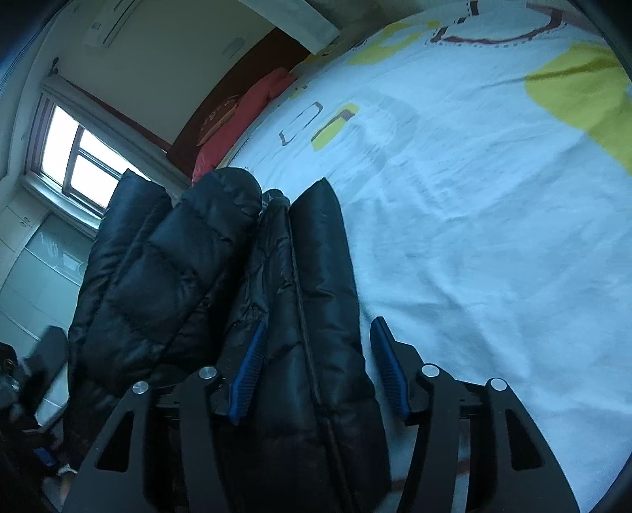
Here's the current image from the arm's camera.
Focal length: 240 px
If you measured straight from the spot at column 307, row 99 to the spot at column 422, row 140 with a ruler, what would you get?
About 43.8 centimetres.
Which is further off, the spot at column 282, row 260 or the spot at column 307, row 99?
The spot at column 307, row 99.
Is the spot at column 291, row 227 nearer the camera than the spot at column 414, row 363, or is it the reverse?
The spot at column 414, row 363.
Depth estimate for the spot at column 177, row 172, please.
About 150.8 centimetres.
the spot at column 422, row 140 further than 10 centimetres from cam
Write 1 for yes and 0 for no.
1
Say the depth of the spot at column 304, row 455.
About 7.3 centimetres.
